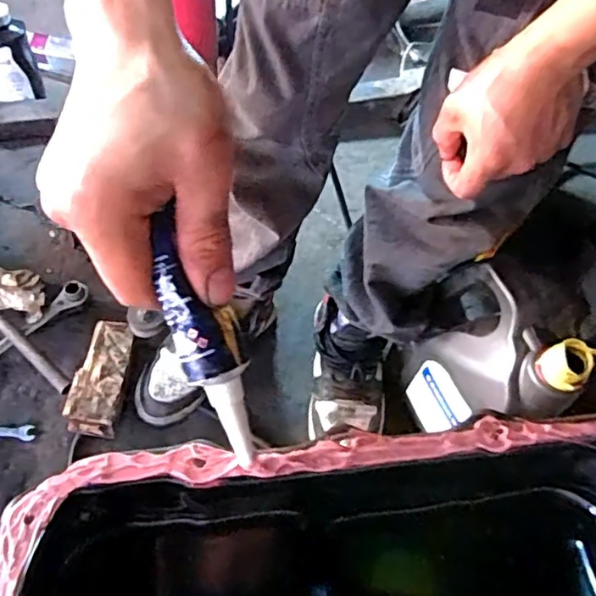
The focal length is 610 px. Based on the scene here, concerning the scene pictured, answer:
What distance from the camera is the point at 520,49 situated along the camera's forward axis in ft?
1.399

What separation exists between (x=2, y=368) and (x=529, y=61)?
0.792m

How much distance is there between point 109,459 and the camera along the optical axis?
10.48 inches

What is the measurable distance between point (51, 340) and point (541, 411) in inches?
26.42

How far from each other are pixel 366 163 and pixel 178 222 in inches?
40.33

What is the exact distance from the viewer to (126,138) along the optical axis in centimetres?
21.8

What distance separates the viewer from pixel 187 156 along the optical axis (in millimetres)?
223

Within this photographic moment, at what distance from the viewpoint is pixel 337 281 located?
83.2 cm

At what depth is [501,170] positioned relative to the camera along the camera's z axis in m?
0.472

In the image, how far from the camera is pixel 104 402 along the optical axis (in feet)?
2.657

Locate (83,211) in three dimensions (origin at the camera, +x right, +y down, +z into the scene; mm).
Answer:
(-82, -33, 220)

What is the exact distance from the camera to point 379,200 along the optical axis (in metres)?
0.682

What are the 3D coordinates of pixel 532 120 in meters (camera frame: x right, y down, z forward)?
(0.167, -0.130, 0.451)

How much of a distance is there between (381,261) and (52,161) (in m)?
0.486

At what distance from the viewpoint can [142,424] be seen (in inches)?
32.51

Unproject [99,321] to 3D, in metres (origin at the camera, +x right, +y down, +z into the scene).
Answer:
(-0.306, 0.035, 0.901)

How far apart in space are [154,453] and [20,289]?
0.708 metres
